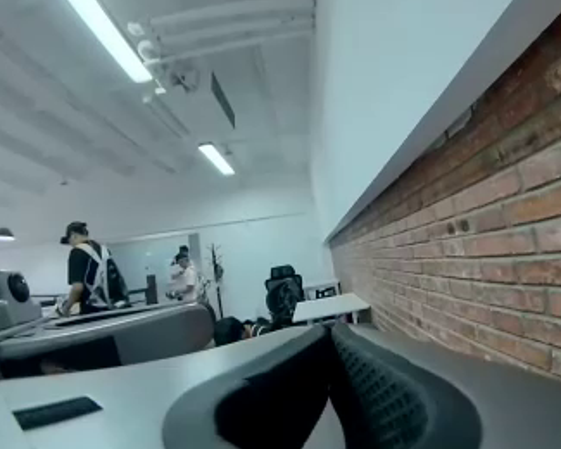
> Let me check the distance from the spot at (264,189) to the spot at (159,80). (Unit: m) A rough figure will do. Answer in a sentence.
The distance of the spot at (264,189) from the spot at (159,80) is about 3.1 m.
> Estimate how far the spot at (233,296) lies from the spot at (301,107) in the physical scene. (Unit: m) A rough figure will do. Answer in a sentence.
The vector from the spot at (301,107) to the spot at (233,296) has a length of 3.4 m.
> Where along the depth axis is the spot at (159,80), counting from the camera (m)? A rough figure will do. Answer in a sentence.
Looking through the camera, the spot at (159,80) is about 2.0 m away.
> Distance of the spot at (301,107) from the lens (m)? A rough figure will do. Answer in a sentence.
Seen from the camera, the spot at (301,107) lies at a depth of 3.2 m.
